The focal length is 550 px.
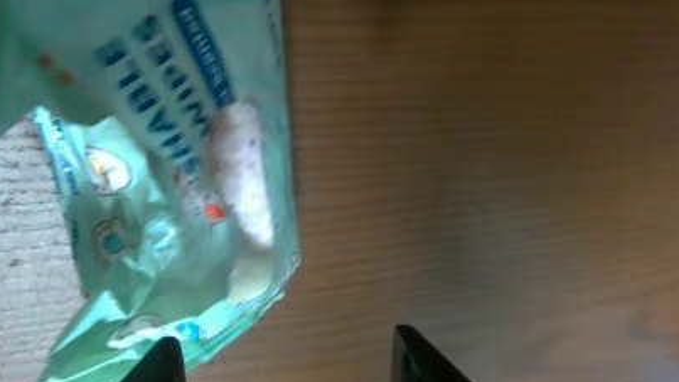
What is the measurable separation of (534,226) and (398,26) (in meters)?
0.12

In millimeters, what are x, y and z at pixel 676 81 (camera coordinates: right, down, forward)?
(116, -38, 202)

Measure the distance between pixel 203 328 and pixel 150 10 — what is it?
61mm

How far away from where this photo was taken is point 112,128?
83 millimetres

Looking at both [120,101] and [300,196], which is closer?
[120,101]

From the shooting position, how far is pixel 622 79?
189 mm

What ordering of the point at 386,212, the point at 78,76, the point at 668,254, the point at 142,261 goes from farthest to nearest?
the point at 668,254 > the point at 386,212 > the point at 142,261 > the point at 78,76

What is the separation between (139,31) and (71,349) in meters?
0.06

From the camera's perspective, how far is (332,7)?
4.99 inches

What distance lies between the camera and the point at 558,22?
16.1 centimetres

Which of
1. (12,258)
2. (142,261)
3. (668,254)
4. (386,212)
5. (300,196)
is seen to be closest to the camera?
(142,261)

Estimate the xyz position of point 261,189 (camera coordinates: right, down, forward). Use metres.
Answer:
(-0.014, 0.000, 0.099)

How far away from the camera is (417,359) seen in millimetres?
81

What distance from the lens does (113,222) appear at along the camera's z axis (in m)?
0.10

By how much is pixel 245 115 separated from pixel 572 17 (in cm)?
11.3

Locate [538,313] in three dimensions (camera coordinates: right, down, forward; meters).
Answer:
(0.093, 0.058, 0.273)

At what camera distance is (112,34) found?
0.08m

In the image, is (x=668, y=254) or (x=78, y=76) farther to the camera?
(x=668, y=254)

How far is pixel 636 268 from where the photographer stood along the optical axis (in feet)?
0.93

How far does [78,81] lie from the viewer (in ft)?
0.25

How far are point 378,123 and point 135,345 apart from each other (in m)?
0.09

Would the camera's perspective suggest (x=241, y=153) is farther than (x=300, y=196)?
No

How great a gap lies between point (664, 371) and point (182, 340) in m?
0.41
